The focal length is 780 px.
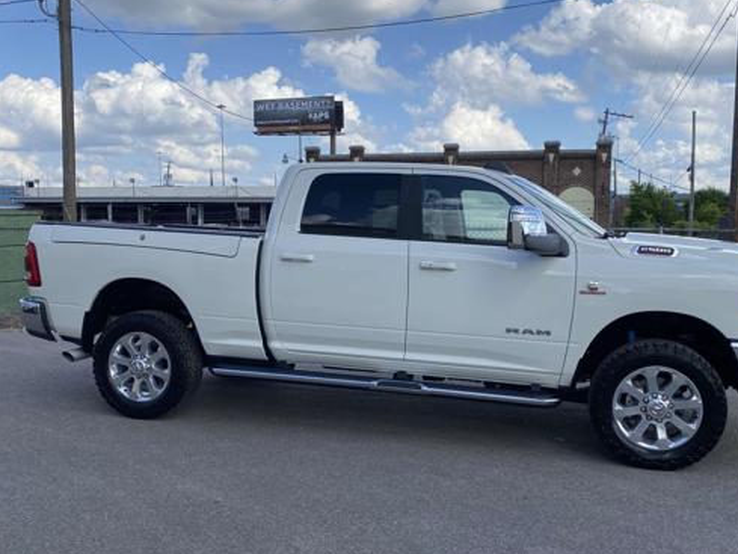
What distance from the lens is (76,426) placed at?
623 cm

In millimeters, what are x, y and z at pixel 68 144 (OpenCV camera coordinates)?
(-6362, -2808, 16997)

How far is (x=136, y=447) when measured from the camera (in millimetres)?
5642

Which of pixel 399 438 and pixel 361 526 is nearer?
pixel 361 526

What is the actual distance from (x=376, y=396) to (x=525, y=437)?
1.71 metres

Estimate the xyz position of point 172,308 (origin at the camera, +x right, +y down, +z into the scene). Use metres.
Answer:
(-1.64, 0.27, 6.64)

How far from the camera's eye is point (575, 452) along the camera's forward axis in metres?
5.57

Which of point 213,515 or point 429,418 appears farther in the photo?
point 429,418

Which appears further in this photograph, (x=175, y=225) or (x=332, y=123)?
(x=332, y=123)

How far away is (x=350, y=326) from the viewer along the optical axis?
5.80 metres

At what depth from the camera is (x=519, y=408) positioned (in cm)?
683

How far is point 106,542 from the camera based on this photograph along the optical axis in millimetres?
4000

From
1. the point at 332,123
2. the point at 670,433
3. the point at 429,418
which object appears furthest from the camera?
the point at 332,123

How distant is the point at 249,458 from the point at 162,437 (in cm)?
89

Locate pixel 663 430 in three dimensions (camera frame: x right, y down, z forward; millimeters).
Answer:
(1975, 1032, 5163)

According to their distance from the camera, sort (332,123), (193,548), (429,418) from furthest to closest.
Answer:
(332,123) → (429,418) → (193,548)

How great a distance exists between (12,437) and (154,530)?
7.77 ft

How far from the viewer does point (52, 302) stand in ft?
21.8

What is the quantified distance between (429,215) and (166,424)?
2666mm

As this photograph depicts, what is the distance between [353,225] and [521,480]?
2211mm

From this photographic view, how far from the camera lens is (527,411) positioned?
6.76 meters

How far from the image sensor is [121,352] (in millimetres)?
6405

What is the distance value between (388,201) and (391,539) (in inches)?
104
